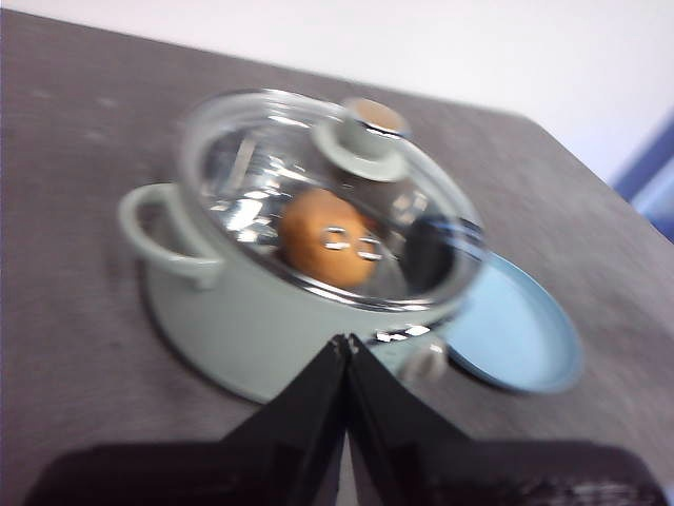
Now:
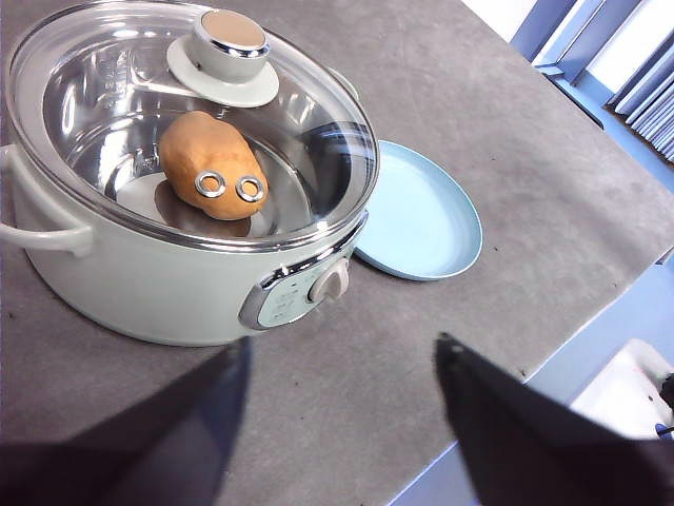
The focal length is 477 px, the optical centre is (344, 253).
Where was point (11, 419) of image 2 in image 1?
[92, 440]
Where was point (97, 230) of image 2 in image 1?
[222, 264]
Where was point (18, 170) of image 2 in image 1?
[168, 204]
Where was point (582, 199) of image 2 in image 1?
out of view
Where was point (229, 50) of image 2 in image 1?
[370, 128]
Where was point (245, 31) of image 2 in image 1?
[387, 117]
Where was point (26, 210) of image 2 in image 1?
[164, 242]
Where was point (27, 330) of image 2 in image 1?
[128, 359]
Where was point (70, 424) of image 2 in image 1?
hidden
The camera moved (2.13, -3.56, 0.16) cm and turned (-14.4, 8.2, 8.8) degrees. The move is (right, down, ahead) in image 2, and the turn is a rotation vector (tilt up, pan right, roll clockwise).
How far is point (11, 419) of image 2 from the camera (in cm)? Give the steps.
Match in image 1: (92, 440)
Lens distortion: small
With the camera's turn undone = (92, 440) rotated by (14.4, -8.2, -8.8) degrees = (45, 362)
Shift in y = 362 - 419 = -57 px
Pixels from centre = 362 - 253 = 109 px
Depth = (focal length * move down - pixels from centre * move ahead) / shift = (477 * (-3.56) - 109 * 0.16) / (-57) = (-1698.12 - 17.44) / (-57) = -1715.56 / (-57) = 30.1 cm
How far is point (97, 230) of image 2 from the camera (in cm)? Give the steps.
Match in image 1: (222, 264)
Lens distortion: small
With the camera's turn undone = (222, 264) rotated by (14.4, -8.2, -8.8) degrees = (136, 166)
Shift in y = 166 - 230 = -64 px
Pixels from centre = 166 - 253 = -87 px
Depth = (focal length * move down - pixels from centre * move ahead) / shift = (477 * (-3.56) - (-87) * 0.16) / (-64) = (-1698.12 - (-13.92)) / (-64) = -1684.2 / (-64) = 26.3 cm
